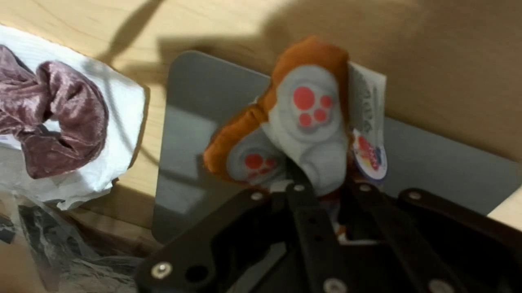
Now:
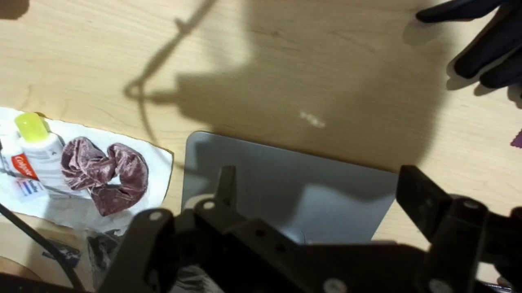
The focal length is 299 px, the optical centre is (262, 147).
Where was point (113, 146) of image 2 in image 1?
[47, 65]
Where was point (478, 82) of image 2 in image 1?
out of view
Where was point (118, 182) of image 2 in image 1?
[58, 127]
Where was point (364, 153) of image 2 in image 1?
[474, 120]
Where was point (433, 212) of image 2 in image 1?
on the gripper
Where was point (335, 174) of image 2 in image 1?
[412, 151]
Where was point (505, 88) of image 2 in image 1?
out of view
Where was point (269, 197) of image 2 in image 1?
hidden
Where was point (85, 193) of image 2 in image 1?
[13, 141]
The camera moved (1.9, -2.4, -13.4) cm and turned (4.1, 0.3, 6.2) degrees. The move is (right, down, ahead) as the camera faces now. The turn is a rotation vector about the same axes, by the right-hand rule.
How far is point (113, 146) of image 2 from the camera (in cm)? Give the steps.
Match in image 1: (47, 65)
Lens distortion: small
Corrected for the turn = (47, 65) rotated by (-4.1, -0.3, -6.2) degrees = (41, 111)
Shift in x = 41 - 113 = -72 px
Pixels from centre = 41 - 262 = -221 px
Depth = (focal length · move right - pixels from centre · move ahead) / shift = (299 · 1.9 - (-221) · (-13.4)) / (-72) = (568.1 - 2961.4) / (-72) = -2393.3 / (-72) = 33.2 cm
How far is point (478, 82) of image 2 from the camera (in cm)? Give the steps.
Match in image 1: out of view, so can't triangulate
Depth ≈ 27.1 cm
